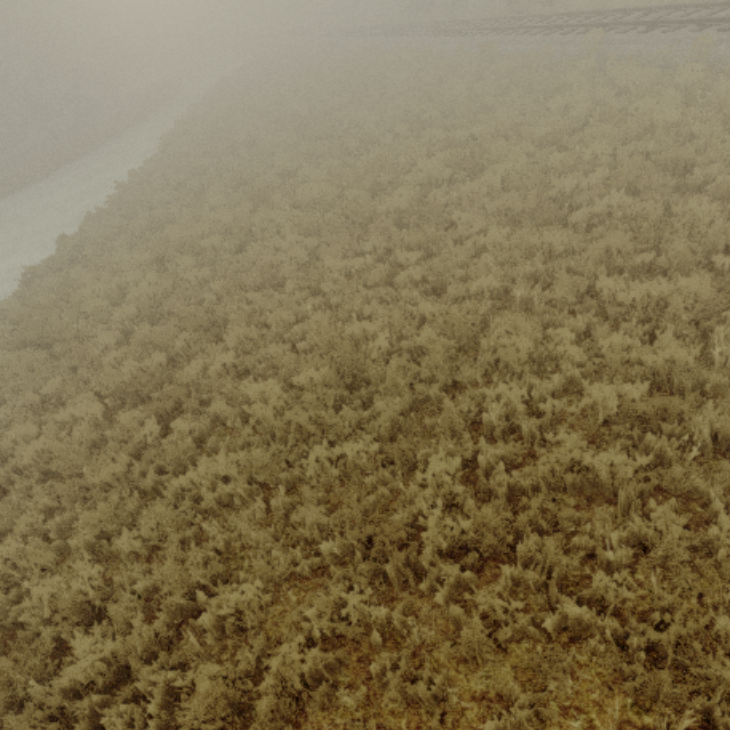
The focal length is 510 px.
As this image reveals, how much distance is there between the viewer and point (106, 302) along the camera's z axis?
12886mm

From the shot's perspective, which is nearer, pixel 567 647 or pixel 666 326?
pixel 567 647

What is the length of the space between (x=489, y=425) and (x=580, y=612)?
2.57m

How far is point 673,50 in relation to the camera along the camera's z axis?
15.8 meters

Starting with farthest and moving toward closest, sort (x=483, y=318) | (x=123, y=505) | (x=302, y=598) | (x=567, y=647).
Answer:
(x=483, y=318) > (x=123, y=505) > (x=302, y=598) > (x=567, y=647)

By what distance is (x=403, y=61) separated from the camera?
28435mm

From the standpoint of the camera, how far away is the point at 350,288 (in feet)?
32.6

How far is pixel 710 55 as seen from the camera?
14.5 m

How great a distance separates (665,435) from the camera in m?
5.65

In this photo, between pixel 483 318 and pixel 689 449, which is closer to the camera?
pixel 689 449

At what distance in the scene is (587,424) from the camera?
6.13m

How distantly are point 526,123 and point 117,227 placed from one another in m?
13.3

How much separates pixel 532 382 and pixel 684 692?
3.86 m

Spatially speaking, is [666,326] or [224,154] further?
[224,154]

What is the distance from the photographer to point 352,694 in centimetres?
448

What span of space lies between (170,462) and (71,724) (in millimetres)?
3420

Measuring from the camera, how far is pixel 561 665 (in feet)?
13.3

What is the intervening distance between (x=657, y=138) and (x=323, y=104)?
662 inches

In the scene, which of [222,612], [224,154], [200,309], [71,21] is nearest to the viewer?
[222,612]

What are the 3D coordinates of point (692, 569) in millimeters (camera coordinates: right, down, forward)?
(3033, 1904, 4613)

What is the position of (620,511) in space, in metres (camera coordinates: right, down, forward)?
(2.61, 1.52, 5.14)
